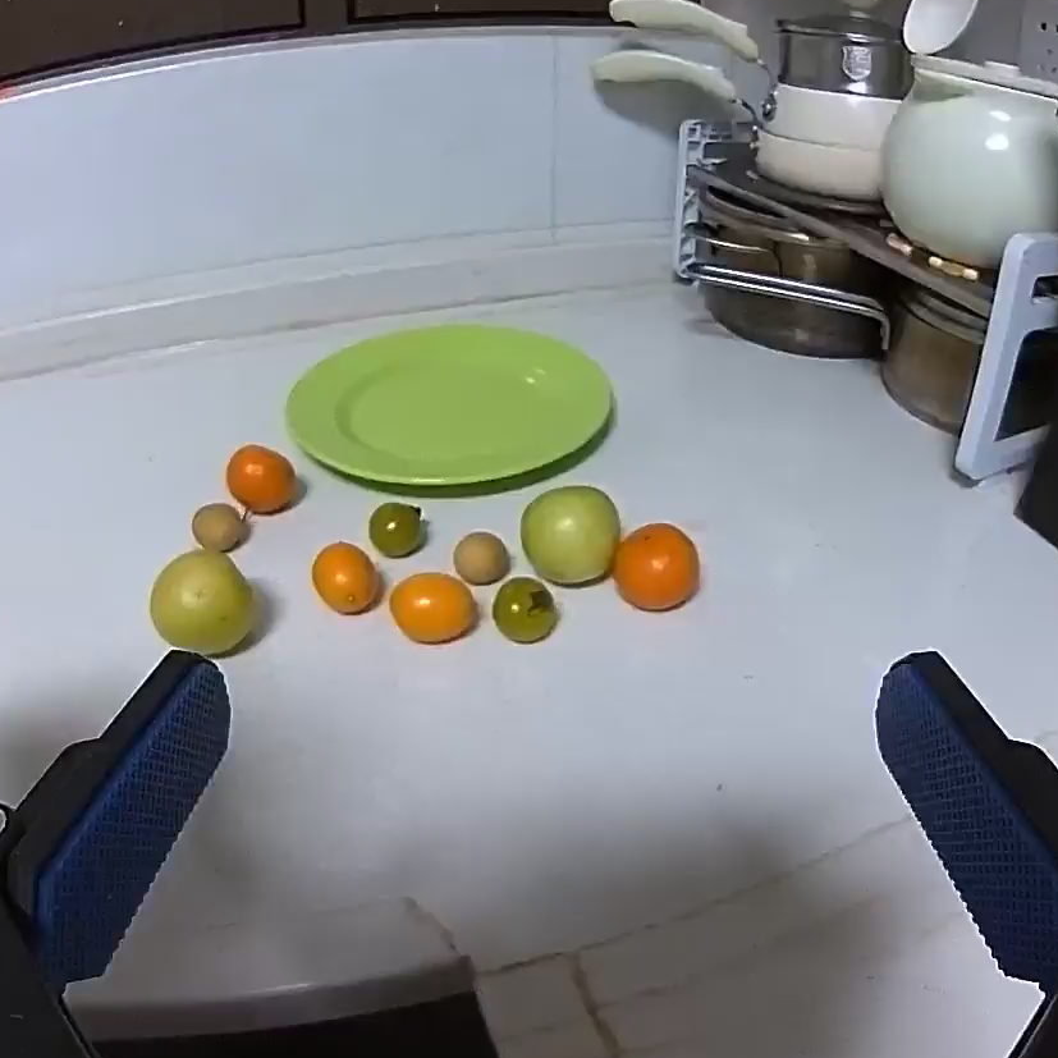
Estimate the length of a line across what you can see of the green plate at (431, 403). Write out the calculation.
True span ~ 22.0 cm
Opposite edges: (287, 405), (610, 405)
Apparent span = 610 - 287 = 323 px
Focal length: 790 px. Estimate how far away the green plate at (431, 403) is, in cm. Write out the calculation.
Distance from the camera = focal length * true span / apparent span = 790 * 22.0 / 323 = 53.8 cm
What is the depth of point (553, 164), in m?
0.709
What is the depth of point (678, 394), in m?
0.578
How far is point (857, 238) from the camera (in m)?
0.519
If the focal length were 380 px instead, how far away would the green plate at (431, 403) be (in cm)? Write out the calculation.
Distance from the camera = focal length * true span / apparent span = 380 * 22.0 / 323 = 25.9 cm
